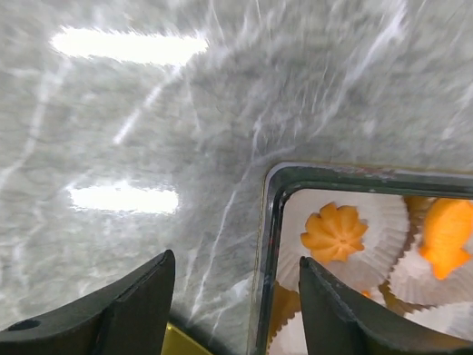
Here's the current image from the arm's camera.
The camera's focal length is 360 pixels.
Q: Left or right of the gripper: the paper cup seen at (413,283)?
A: right
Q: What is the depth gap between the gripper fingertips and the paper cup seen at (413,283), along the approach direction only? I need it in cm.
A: about 4.3 cm
